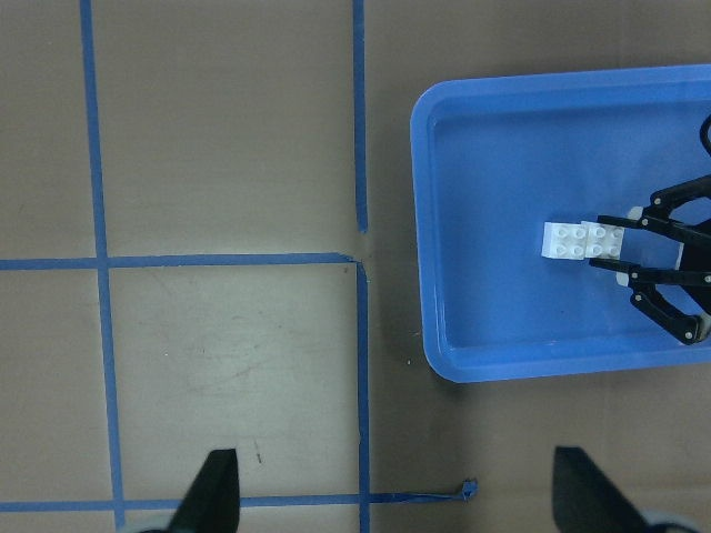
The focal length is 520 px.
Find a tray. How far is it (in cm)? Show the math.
Position in the image: (519, 152)
Edges: (559, 74), (577, 372)
Size in pixels = sqrt((577 - 559)^2 + (372 - 74)^2) = 299 px
Actual size: about 26.5 cm
Distance from the camera = focal length * actual size / size in pixels = 520 * 26.5 / 299 = 46.1 cm
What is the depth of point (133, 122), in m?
0.465
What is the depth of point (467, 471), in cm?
50.8
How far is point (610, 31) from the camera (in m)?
0.466
